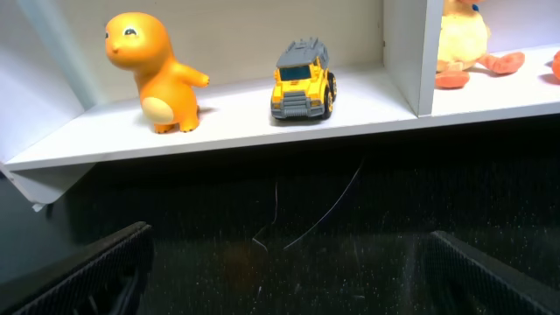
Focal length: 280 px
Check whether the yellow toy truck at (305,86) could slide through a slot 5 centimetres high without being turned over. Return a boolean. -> False
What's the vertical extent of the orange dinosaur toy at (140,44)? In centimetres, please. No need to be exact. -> 13 centimetres
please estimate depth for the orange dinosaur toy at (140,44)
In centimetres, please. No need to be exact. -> 28 centimetres
